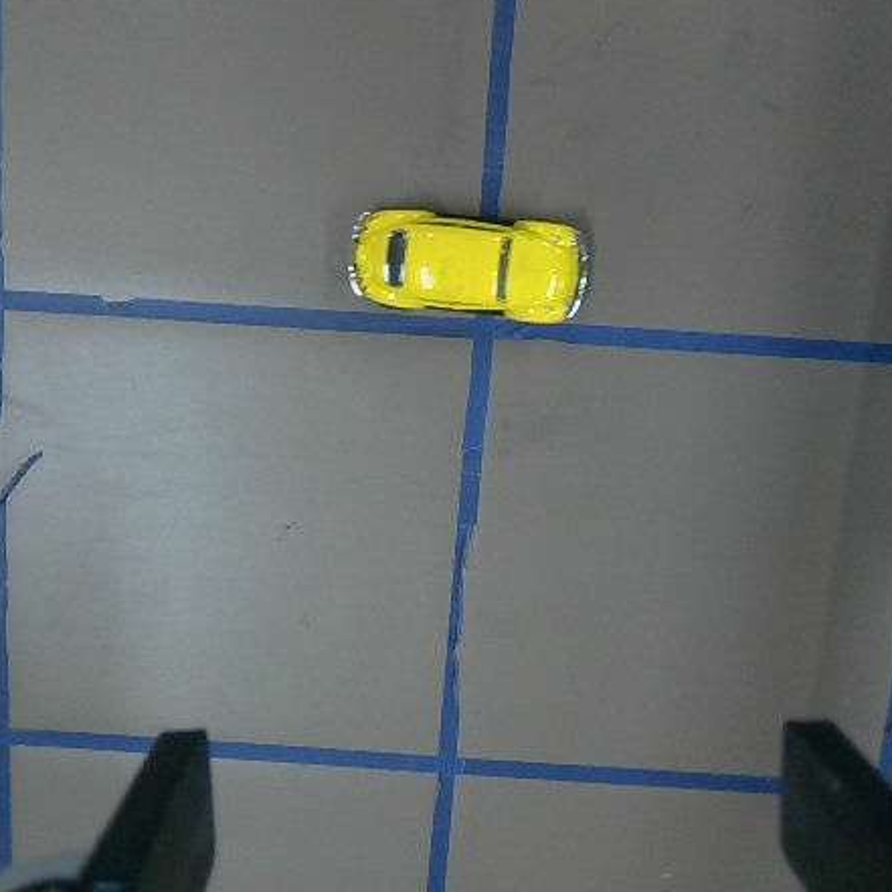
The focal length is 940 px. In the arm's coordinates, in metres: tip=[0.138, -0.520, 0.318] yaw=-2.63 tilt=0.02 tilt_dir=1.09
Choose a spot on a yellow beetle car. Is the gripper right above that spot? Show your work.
Yellow beetle car: pixel (419, 259)
Where the gripper would land: (456, 442)
Error right in the picture ~ -0.016 m
Error up in the picture ~ 0.092 m
Picture right, in the arm's axes = (cos(yaw), sin(yaw)) = (cos(-2.63), sin(-2.63)) = (-0.872, -0.490)
Picture up, in the arm's axes = (-sin(yaw), cos(yaw)) = (0.490, -0.872)
Move = error right * picture right + error up * picture up = -0.016 * (-0.872, -0.490) + 0.092 * (0.490, -0.872) = (0.059, -0.072) m
Target = tip + move = (0.138, -0.520) + (0.059, -0.072) = (0.197, -0.592) m
Length of the move = sqrt(0.059**2 + (-0.072)**2) = 0.093 m
Lined up (within 0.02 m)? 0.093 >= 0.02, so no
